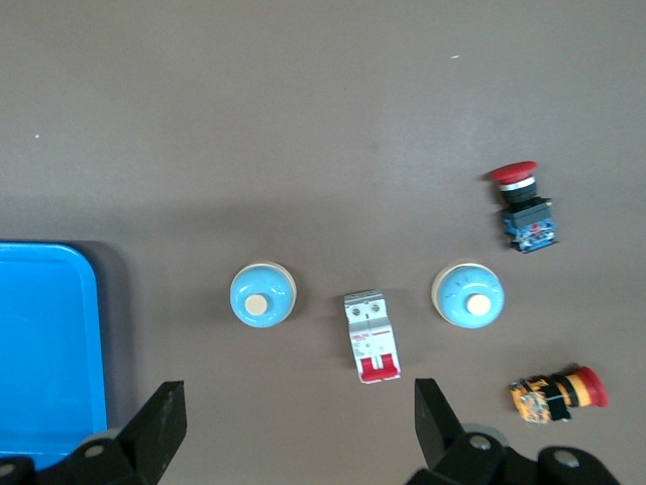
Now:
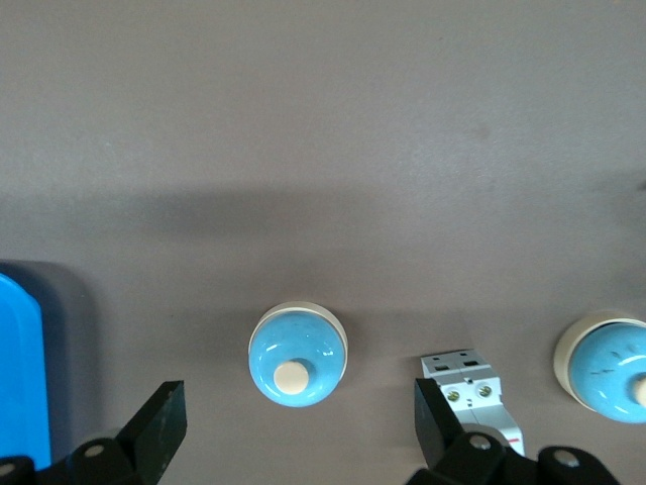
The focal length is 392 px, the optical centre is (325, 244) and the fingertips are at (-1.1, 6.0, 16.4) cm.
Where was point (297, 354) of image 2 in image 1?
[260, 291]
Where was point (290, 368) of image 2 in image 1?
[255, 299]
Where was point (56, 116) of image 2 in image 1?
[98, 144]
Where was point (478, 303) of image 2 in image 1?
[379, 258]
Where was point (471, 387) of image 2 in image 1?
[367, 306]
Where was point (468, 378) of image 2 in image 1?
[366, 301]
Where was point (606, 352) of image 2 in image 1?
[453, 283]
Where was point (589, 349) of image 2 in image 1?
[446, 282]
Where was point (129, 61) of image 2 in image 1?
[147, 106]
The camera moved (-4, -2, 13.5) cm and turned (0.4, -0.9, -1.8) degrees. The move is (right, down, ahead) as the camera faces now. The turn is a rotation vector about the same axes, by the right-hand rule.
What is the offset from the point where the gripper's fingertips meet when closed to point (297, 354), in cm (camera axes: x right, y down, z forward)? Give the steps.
Same point in image 1: (260, 291)
Lens distortion: small
With the camera's turn undone = (260, 291) rotated by (-0.4, 0.9, 1.8) degrees = (265, 292)
Shift in y = 292 - 354 = -62 px
Pixels from centre = 292 - 244 = 48 px
Depth = (focal length * move down - pixels from centre * move ahead) / shift = (392 * (-2) - 48 * 13.5) / (-62) = (-784 - 648) / (-62) = -1432 / (-62) = 23.1 cm
Right of the camera = (x - centre x) * depth / focal length = (297 - 325) * 23.1 / 392 = -1.7 cm
Down from the camera = (y - centre y) * depth / focal length = (354 - 244) * 23.1 / 392 = 6.5 cm
Offset = (right, down, depth) - fingertips = (-1.7, 6.5, 23.1) - (-1.1, 6.0, 16.4) = (-0.6, 0.5, 6.7) cm
Between the fingers? no
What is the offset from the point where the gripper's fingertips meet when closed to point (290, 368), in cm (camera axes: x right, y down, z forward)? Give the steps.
Same point in image 1: (255, 299)
Lens distortion: small
With the camera's turn undone = (255, 299) rotated by (-0.4, 0.9, 1.8) degrees = (260, 300)
Shift in y = 300 - 368 = -68 px
Pixels from centre = 300 - 244 = 56 px
Depth = (focal length * move down - pixels from centre * move ahead) / shift = (392 * (-2) - 56 * 13.5) / (-68) = (-784 - 756) / (-68) = -1540 / (-68) = 22.6 cm
Right of the camera = (x - centre x) * depth / focal length = (290 - 325) * 22.6 / 392 = -2.0 cm
Down from the camera = (y - centre y) * depth / focal length = (368 - 244) * 22.6 / 392 = 7.1 cm
Offset = (right, down, depth) - fingertips = (-2.0, 7.1, 22.6) - (-1.1, 6.0, 16.4) = (-0.9, 1.1, 6.2) cm
Between the fingers? no
